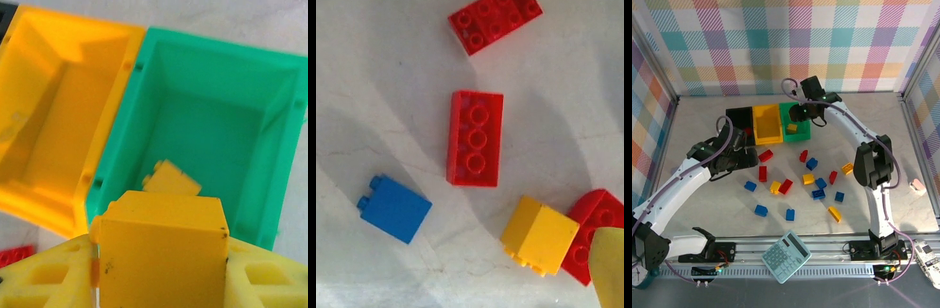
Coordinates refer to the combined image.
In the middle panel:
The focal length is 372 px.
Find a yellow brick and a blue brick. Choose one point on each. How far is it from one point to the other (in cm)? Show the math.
Yellow brick: at (539, 234), depth ≈ 24.6 cm
Blue brick: at (395, 208), depth ≈ 24.6 cm
Difference in the image plane ≈ 9.7 cm
Depth difference = 24.6 − 24.6 = 0.0 cm
Straight-line distance = √(difference in the image plane² + depth difference²) = √(9.7² + 0.0²) = 9.7 cm
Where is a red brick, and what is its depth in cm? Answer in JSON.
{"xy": [475, 137], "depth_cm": 25.3}
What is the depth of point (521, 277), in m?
0.276
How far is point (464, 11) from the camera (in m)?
0.254
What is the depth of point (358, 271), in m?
0.256
